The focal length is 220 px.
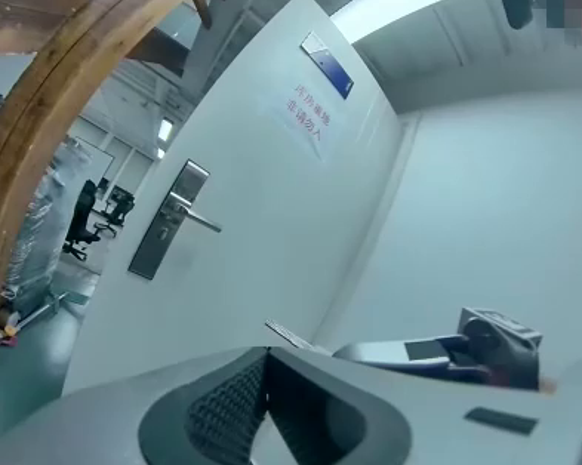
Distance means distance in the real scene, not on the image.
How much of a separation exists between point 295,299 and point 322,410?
2.752 feet

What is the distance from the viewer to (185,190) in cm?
56.3

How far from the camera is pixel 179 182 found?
0.550 m

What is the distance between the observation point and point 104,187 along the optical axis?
3923 millimetres

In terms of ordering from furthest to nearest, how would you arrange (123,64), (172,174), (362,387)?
(123,64)
(172,174)
(362,387)

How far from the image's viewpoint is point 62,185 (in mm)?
774

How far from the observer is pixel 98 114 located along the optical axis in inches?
128.13

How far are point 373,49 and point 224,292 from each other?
179.4 cm

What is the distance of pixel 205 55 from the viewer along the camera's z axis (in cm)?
167.3

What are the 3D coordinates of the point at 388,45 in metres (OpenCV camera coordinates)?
(0.693, -1.257, 1.216)

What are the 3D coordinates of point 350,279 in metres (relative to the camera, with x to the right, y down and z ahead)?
(0.282, 0.220, 1.043)

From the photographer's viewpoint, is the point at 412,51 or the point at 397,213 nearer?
the point at 397,213

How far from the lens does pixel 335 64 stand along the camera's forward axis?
32.11 inches

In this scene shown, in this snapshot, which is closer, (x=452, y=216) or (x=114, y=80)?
(x=452, y=216)

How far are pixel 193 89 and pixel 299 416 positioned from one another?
123.56 inches

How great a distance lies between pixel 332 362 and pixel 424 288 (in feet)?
2.944

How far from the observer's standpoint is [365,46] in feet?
4.269

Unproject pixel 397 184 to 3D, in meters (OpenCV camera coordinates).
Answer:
(0.545, -0.244, 1.093)

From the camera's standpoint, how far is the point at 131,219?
0.492m

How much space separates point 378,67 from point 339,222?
134.0 cm

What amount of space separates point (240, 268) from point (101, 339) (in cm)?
48.4

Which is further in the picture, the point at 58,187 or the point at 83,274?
the point at 83,274

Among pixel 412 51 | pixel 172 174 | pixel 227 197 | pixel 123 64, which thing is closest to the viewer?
pixel 172 174
